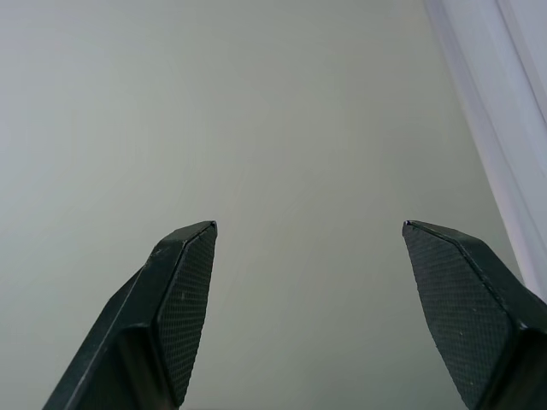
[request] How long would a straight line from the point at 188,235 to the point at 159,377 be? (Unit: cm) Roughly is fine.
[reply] approx 3 cm
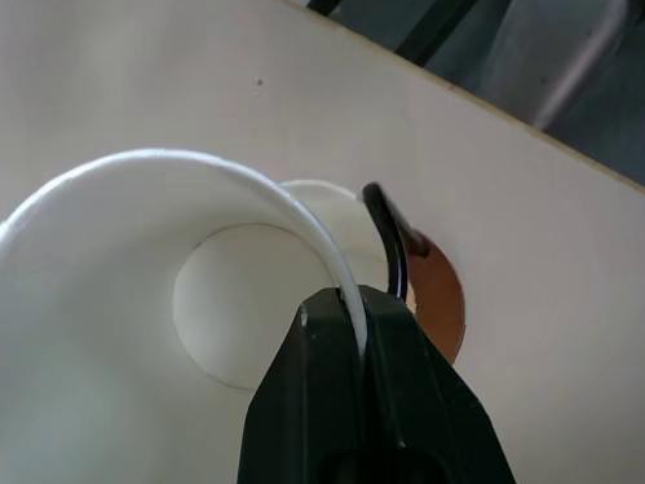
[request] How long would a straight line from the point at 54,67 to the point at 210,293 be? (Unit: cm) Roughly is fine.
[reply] approx 35 cm
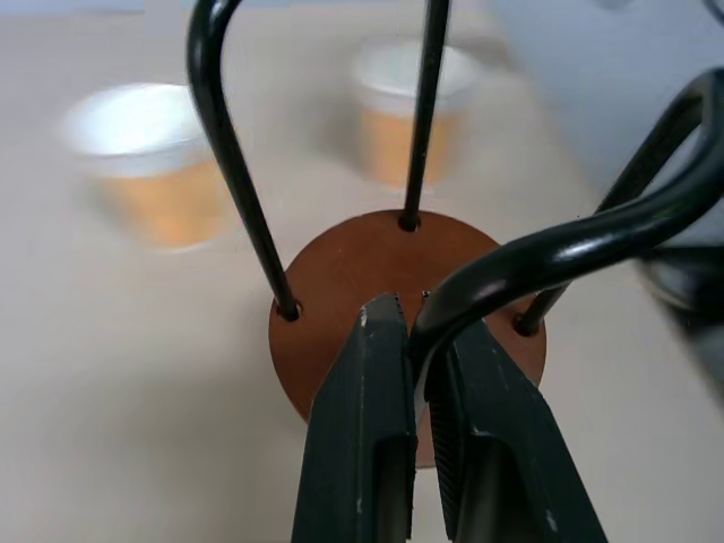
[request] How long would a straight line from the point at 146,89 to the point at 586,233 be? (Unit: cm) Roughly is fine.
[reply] approx 29 cm
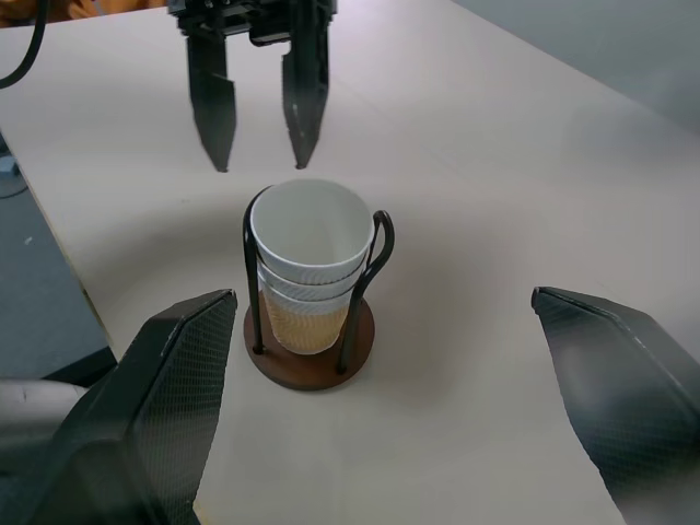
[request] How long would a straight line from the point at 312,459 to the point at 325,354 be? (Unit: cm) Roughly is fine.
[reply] approx 7 cm
